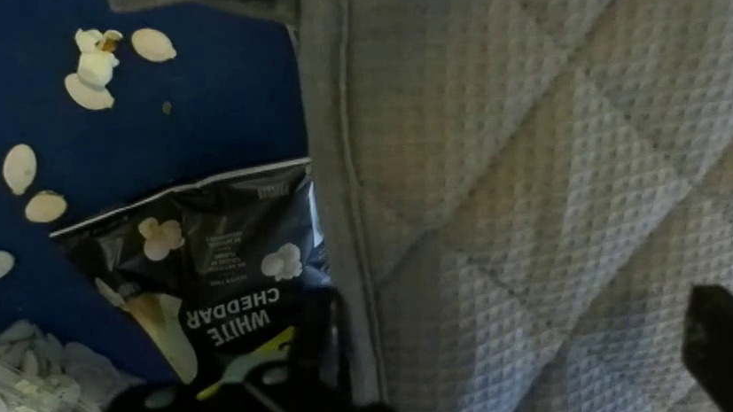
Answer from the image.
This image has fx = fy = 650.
* **3D dist the point at x=94, y=215 to the point at x=182, y=218:** 4.8 cm
* **the point at x=182, y=218 vs the point at x=699, y=376 farther:** the point at x=182, y=218
* **the point at x=40, y=281 range from camera:** 32.3 cm
* **the point at x=15, y=73 camera depth:** 28.6 cm
* **the point at x=94, y=215 camera distance:** 31.1 cm
* **the point at x=242, y=190 depth (from camera):** 29.6 cm
* **depth at the point at x=181, y=32:** 28.5 cm
